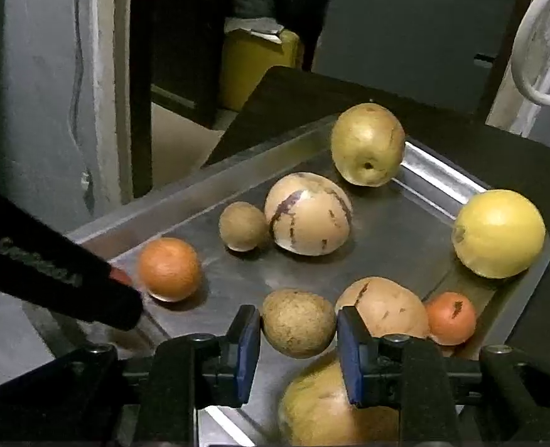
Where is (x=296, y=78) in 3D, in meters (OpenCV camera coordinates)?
(0.020, -0.144, 0.450)

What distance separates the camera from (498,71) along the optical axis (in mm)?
727

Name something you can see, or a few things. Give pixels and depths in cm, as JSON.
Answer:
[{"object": "brown fruit", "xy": [297, 321], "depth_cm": 14.6}]

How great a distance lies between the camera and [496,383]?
0.253 ft

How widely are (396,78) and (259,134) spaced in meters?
0.830

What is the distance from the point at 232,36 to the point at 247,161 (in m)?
1.387

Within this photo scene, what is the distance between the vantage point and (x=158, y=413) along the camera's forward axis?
7.1cm

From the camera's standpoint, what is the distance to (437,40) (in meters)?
0.997

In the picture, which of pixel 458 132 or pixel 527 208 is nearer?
pixel 527 208

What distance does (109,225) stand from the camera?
0.251m

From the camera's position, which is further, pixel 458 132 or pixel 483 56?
pixel 483 56

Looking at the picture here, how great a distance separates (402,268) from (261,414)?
0.433 ft

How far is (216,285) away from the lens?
25.3 centimetres

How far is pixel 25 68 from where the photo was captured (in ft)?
2.717

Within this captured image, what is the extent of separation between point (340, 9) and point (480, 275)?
2.972 feet

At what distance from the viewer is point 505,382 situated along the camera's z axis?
0.076 metres

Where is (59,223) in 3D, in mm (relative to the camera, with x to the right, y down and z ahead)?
(-553, 4, 1113)

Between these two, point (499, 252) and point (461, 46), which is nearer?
point (499, 252)
